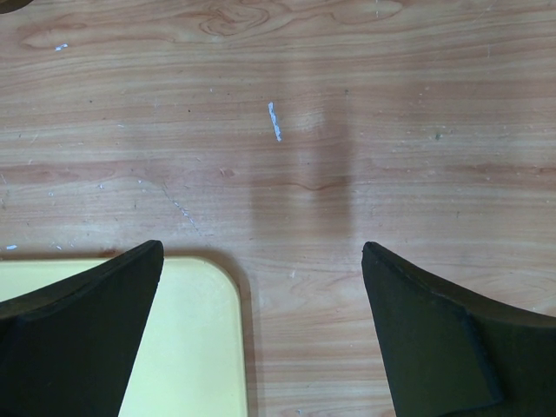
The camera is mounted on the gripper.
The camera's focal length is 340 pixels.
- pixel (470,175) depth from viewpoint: 22.2 centimetres.
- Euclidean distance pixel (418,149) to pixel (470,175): 3.9 centimetres.
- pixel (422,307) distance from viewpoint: 9.1 centimetres.
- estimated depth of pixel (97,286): 9.5 centimetres.
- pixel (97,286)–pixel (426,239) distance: 20.5 centimetres.
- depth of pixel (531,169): 21.9 centimetres.
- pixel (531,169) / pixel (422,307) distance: 18.8 centimetres.
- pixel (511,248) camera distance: 22.7 centimetres.
